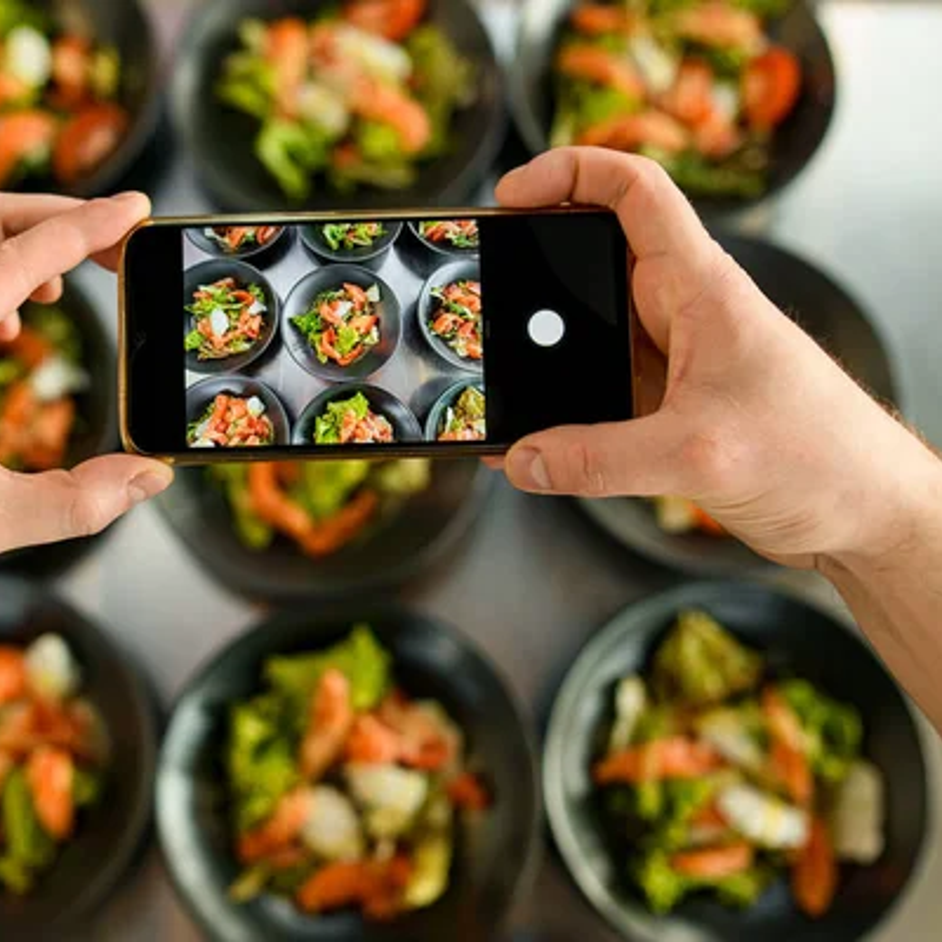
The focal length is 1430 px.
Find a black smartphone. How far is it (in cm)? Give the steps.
Location: (370, 330)
Endpoints: (121, 345), (634, 321)
Apparent size = sqrt((634 - 121)**2 + (345 - 321)**2) = 514 px
Physical size ~ 16.9 cm
Distance = focal length * physical size / apparent size = 1430 * 16.9 / 514 = 47.0 cm
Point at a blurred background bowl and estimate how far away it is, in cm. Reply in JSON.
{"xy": [123, 773], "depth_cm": 60.3}
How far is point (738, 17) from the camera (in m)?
0.685
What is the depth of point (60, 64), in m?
0.696
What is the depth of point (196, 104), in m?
0.677
